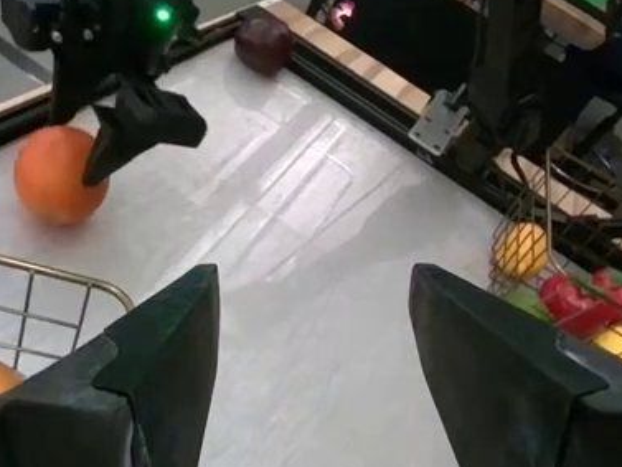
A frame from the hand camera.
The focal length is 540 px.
<question>Using a depth slice that isolates whichever of the orange seen at <56, 198> and the dark red fruit seen at <263, 37> is nearer, would the slice contain the dark red fruit seen at <263, 37>?</question>
<answer>no</answer>
<question>Imagine wiping the image blank with a sideways stroke beginning at the right border. Does the orange seen at <56, 198> vanish ahead of the centre point?</question>
<answer>no</answer>
<question>In an unmirrored copy of the camera image, which side of the dark red fruit seen at <263, 37> would the orange seen at <56, 198> appear on: left or right?</question>
<answer>left</answer>
<question>If a torch held at the camera lights two identical objects, which ends up lit more strongly, the dark red fruit seen at <263, 37> or the orange seen at <56, 198>?</question>
<answer>the orange</answer>
